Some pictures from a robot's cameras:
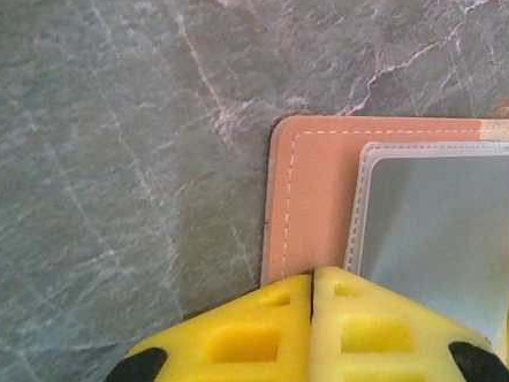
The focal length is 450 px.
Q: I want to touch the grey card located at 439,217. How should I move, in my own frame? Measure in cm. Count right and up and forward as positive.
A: (3.1, 0.1, 2.4)
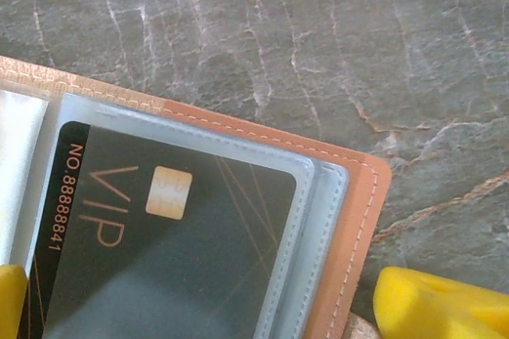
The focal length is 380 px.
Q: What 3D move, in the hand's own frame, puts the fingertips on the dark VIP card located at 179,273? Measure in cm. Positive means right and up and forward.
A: (-0.6, 0.3, 0.2)
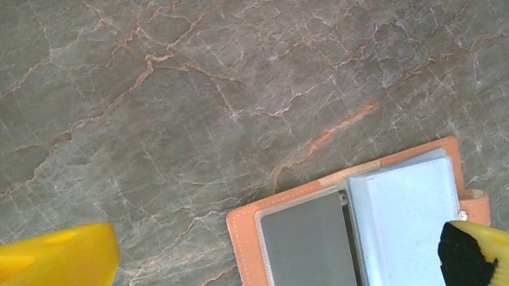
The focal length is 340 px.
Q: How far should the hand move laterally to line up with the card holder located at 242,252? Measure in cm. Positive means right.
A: -1.8
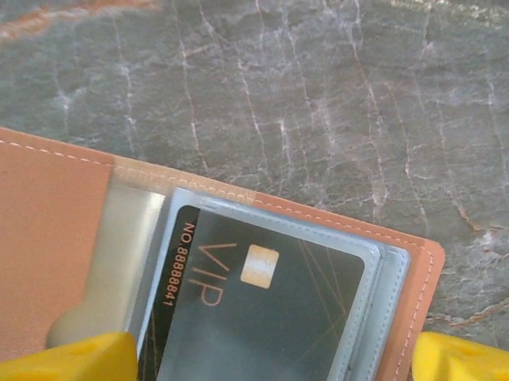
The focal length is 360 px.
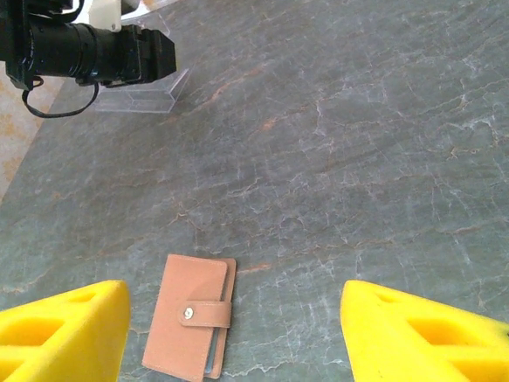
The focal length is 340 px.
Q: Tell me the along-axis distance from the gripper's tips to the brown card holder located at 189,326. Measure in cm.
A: 14.8
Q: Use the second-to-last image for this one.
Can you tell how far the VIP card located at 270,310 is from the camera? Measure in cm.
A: 10.1
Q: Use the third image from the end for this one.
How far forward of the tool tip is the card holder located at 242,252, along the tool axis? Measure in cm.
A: 6.9
